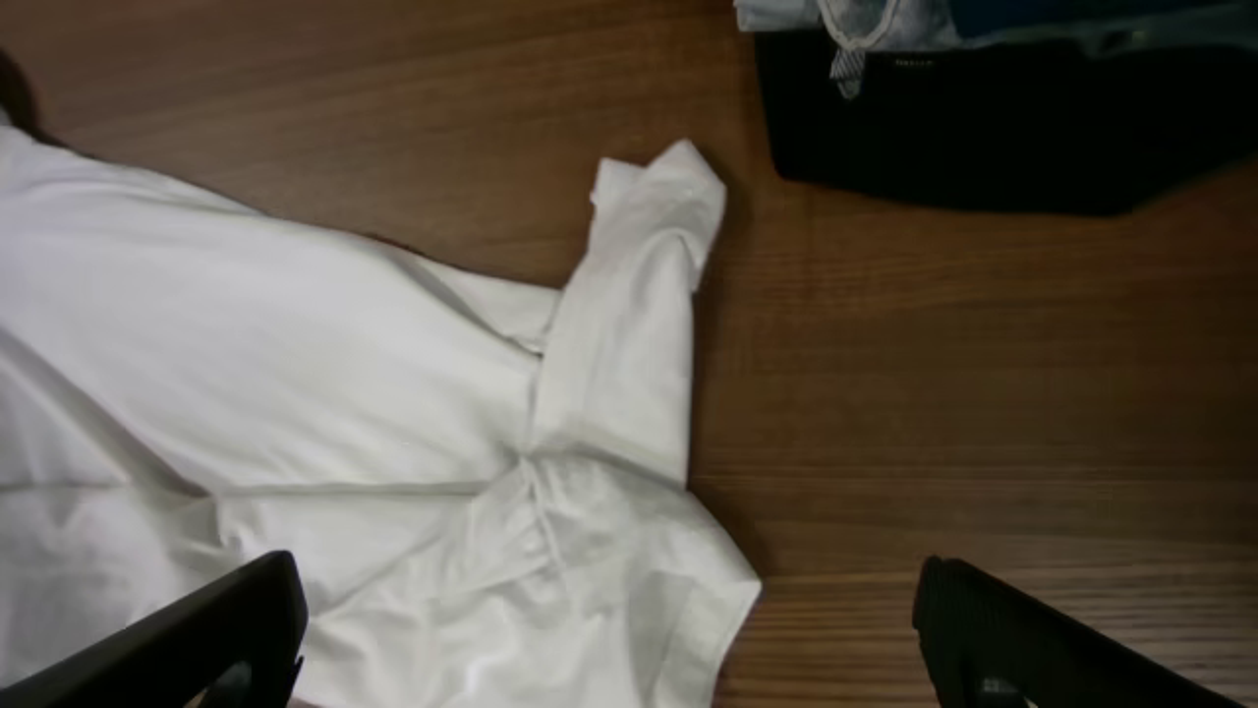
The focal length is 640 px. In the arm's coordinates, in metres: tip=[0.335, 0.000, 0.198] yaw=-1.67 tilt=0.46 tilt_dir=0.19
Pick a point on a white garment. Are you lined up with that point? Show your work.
White garment: pixel (368, 410)
Going straight down, the gripper lands at: (684, 432)
Gap right in the image ≈ -0.163 m
Gap up in the image ≈ 0.006 m
Image right, in the arm's axes = (cos(yaw), sin(yaw)) = (cos(-1.67), sin(-1.67)) = (-0.099, -0.995)
Image up, in the arm's axes = (-sin(yaw), cos(yaw)) = (0.995, -0.099)
Move = gap right · image right + gap up · image up = -0.163 · (-0.099, -0.995) + 0.006 · (0.995, -0.099) = (0.022, 0.162) m
New position = tip + move = (0.335, 0.000) + (0.022, 0.162) = (0.357, 0.162) m
Length of the move = √(0.022² + 0.162²) = 0.163 m
Lined up (within 0.02 m)? 0.163 ≥ 0.02, so no
